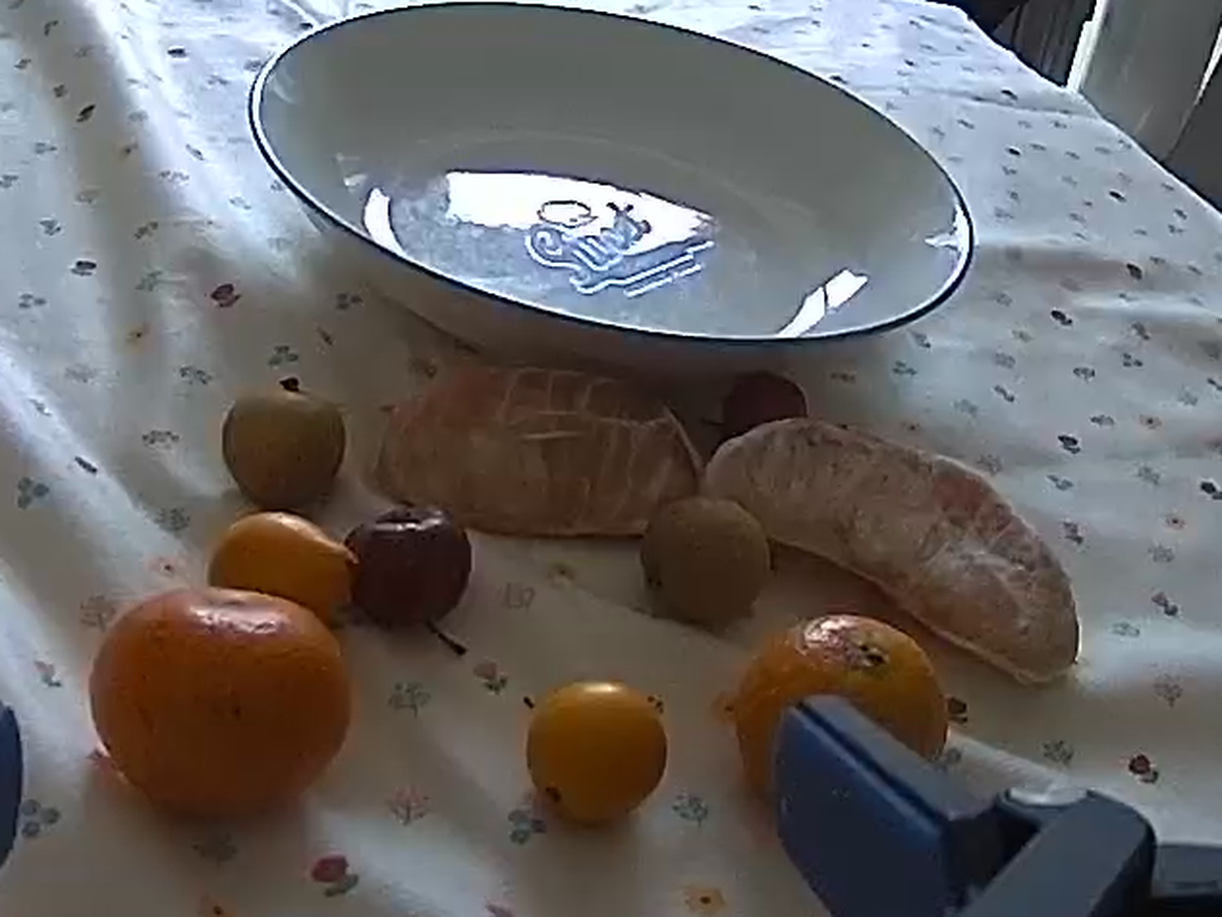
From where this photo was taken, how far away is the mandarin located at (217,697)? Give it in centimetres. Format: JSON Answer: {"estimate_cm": 22.9}
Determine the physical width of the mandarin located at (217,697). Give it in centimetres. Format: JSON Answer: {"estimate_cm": 4.4}
